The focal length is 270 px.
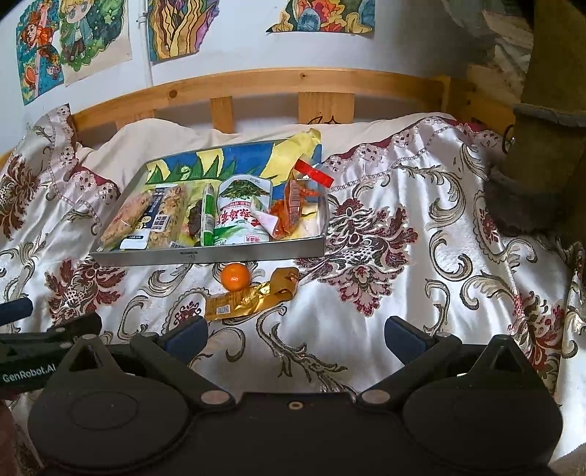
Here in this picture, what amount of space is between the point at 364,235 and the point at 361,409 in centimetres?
29.6

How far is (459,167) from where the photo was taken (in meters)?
0.30

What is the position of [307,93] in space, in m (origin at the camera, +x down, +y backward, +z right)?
(-0.329, -0.498, 0.023)

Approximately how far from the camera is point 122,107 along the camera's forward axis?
0.49 m

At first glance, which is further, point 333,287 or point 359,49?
point 359,49

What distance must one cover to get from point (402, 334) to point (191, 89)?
0.60 meters

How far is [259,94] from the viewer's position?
20.14 inches

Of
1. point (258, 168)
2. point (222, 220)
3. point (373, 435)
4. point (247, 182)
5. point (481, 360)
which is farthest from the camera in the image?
point (258, 168)

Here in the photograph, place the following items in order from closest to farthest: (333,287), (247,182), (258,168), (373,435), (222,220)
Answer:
(373,435) < (333,287) < (222,220) < (247,182) < (258,168)

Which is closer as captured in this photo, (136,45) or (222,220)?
(222,220)

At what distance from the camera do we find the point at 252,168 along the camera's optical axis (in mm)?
470

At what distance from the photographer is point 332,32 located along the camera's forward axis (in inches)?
17.90

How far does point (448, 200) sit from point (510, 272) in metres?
0.13

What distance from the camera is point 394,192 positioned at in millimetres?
357

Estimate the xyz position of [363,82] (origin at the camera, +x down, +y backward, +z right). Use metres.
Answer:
(-0.352, -0.475, 0.139)

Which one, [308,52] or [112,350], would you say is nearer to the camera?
[112,350]

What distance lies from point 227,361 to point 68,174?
0.54 m

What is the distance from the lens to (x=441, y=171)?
0.34 meters

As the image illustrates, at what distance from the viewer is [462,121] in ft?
1.30

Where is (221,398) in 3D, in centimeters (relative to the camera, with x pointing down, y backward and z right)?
(3.3, -5.5, -1.7)

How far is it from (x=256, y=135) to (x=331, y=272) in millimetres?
361

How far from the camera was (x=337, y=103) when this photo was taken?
1.677ft

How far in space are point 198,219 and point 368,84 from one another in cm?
43.2
